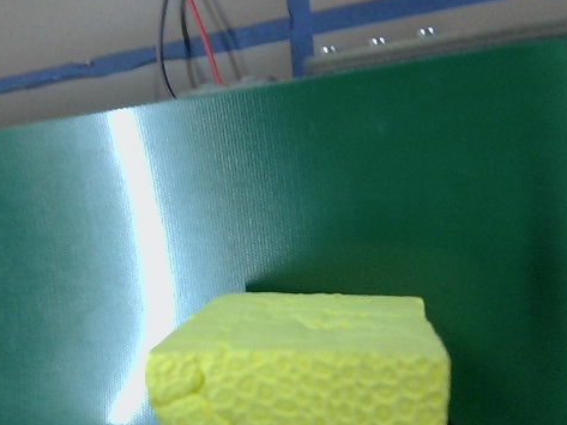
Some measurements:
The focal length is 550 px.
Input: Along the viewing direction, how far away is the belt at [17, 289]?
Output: roughly 20.1 centimetres
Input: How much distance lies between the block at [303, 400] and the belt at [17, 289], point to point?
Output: roughly 13.4 centimetres
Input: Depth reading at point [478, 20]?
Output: roughly 21.7 centimetres
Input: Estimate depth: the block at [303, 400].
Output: roughly 11.5 centimetres
